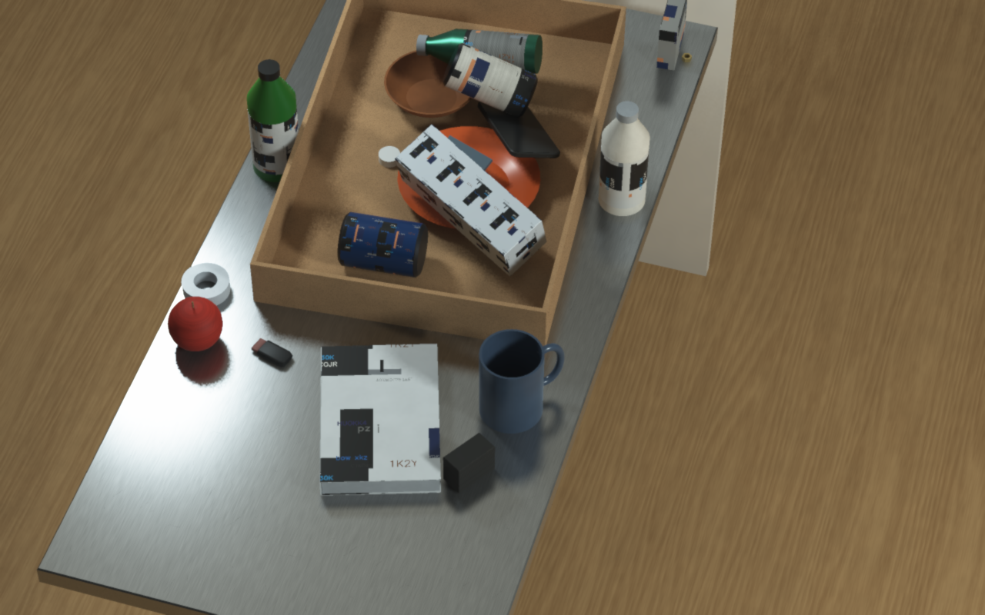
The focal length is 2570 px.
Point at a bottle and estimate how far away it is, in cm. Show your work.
Pixel: (272, 121)
Opposite edges: (248, 122), (297, 118)
Size in pixels = √((297 − 248)² + (122 − 118)²) = 49 px
Physical size ≈ 6.6 cm
Distance from the camera = focal length × physical size ÷ size in pixels = 2570 × 6.6 ÷ 49 = 346.2 cm
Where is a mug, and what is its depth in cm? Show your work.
Pixel: (514, 380)
Opposite edges: (493, 428), (530, 334)
Size in pixels = √((530 − 493)² + (428 − 334)²) = 101 px
Physical size ≈ 13.2 cm
Distance from the camera = focal length × physical size ÷ size in pixels = 2570 × 13.2 ÷ 101 = 335.9 cm
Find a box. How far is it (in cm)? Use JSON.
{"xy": [671, 34], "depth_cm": 369.7}
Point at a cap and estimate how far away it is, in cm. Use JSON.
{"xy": [388, 156], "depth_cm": 361.2}
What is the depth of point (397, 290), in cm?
337.4
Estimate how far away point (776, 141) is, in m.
4.532
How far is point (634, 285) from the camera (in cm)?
430.9
